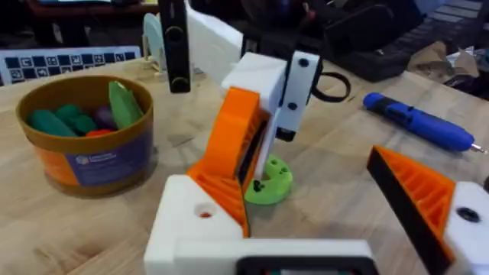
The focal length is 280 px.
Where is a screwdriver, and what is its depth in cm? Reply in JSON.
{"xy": [416, 121], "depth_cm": 53.4}
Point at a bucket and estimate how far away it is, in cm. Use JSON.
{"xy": [85, 145], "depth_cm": 27.6}
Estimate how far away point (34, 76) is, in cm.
133.3
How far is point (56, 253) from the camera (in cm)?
27.6
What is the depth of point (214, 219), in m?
0.102
